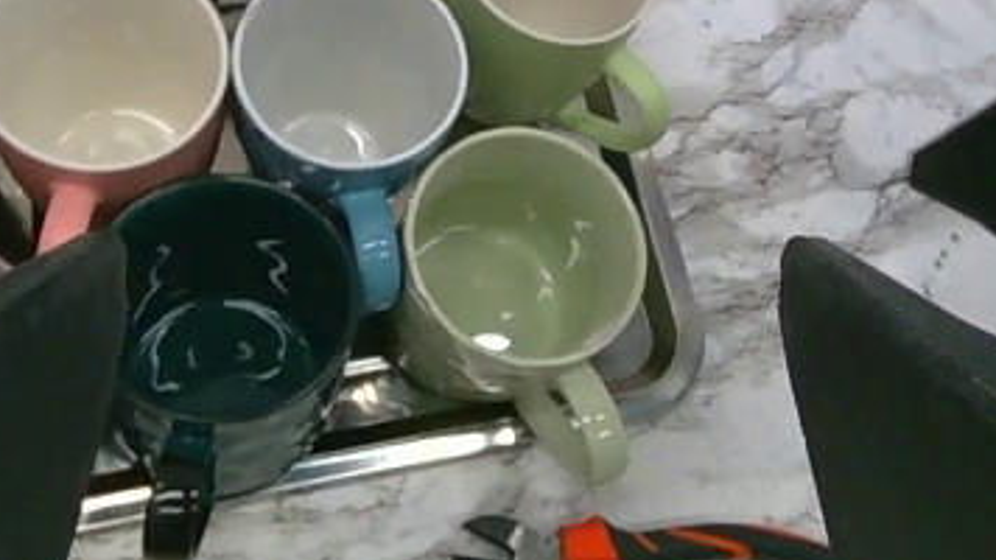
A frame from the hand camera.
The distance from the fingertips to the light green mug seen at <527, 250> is 32.6 centimeters.
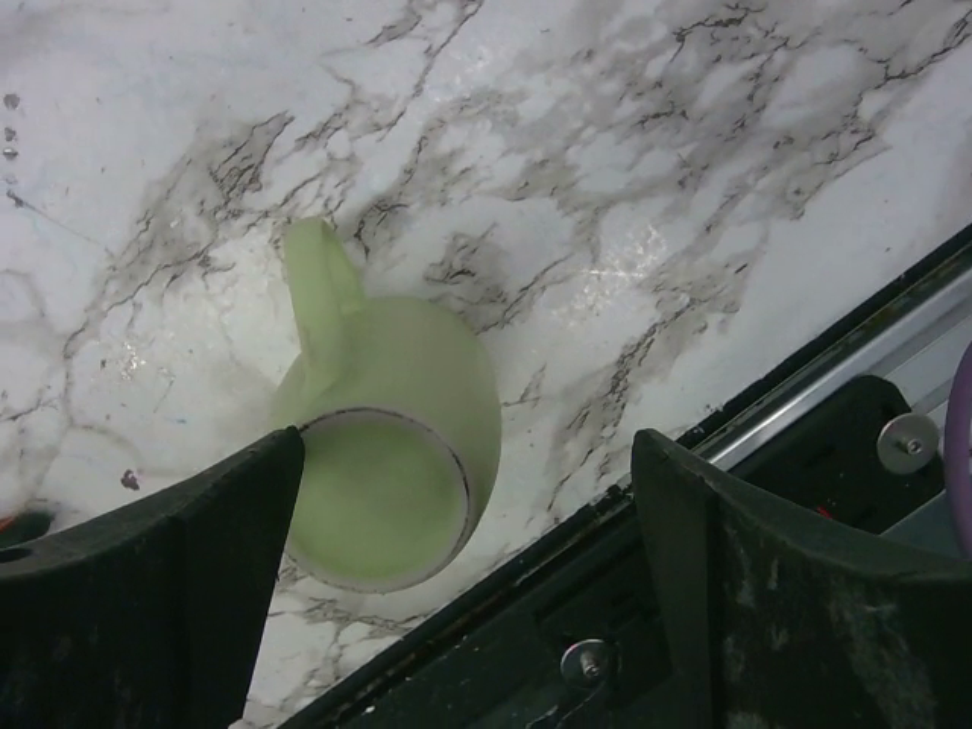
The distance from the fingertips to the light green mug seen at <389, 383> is 2.9 centimeters.
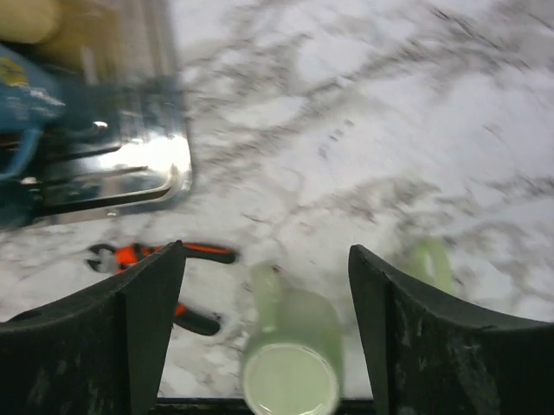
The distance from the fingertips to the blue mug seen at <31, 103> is 28.6 centimeters.
